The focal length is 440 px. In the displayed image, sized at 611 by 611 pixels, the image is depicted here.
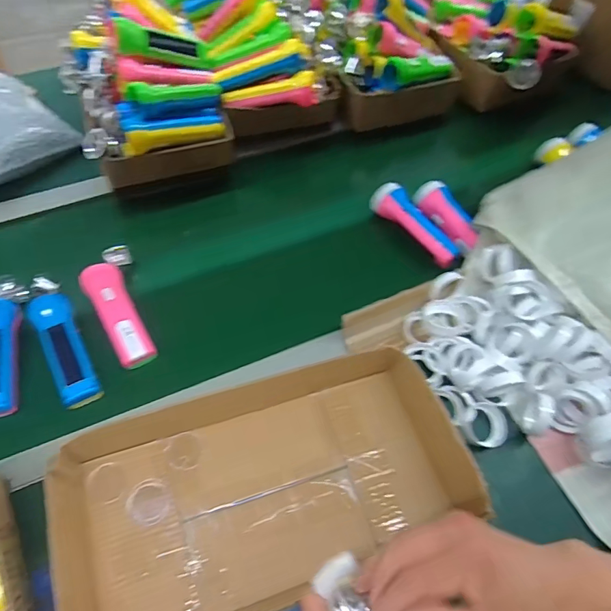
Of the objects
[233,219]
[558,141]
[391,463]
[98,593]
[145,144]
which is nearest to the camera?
[98,593]

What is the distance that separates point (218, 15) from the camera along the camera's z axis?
86.0 cm

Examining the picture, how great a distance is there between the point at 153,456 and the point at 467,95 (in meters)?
0.863

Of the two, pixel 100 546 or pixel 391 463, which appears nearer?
pixel 100 546

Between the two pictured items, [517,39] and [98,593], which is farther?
[517,39]

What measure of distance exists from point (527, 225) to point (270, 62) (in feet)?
1.546

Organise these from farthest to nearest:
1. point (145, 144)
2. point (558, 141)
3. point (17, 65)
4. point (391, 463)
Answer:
1. point (17, 65)
2. point (558, 141)
3. point (145, 144)
4. point (391, 463)

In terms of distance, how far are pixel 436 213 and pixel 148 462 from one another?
0.563 metres

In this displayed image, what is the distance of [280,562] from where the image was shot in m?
0.457

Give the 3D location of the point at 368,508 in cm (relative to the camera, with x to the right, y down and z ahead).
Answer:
(6.9, 23.0, 49.1)

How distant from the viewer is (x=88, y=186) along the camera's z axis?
0.711m

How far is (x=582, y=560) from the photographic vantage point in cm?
31.9

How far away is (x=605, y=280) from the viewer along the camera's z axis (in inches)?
24.44

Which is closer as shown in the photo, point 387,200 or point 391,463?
point 391,463

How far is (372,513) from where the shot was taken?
48.8cm

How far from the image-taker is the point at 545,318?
0.635 m

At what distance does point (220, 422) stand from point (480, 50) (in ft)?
2.736

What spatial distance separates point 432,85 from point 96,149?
619mm

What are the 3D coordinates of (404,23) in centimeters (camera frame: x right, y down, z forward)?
(17.7, -51.0, 86.3)

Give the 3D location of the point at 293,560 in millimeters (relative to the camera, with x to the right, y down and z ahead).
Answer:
(-13, 274, 460)

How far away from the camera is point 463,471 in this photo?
1.526 feet

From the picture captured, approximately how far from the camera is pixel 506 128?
0.931m

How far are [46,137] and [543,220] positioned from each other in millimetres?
790
